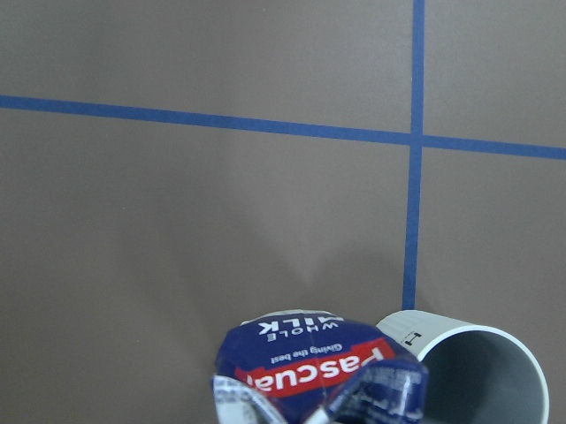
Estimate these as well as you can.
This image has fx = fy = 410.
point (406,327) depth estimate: 0.27 metres
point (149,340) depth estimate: 0.30 metres
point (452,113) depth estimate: 0.34 metres
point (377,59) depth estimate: 0.34 metres
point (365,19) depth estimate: 0.34 metres
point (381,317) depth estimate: 0.32 metres
